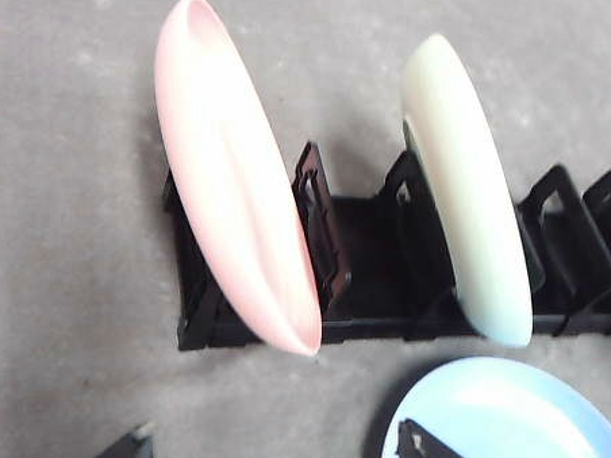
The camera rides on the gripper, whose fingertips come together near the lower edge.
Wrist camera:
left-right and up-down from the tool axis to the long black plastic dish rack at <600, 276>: right: 22.9 centimetres, then down: 7.1 centimetres
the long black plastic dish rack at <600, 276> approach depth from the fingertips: 31.0 centimetres
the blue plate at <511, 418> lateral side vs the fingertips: right
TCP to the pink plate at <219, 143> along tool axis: 17.7 centimetres
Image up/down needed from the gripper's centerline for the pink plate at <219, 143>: up
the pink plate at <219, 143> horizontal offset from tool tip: left: 2.7 centimetres
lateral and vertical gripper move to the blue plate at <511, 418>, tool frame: right: 16.2 centimetres, then down: 16.0 centimetres
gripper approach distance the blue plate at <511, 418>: 26.5 centimetres
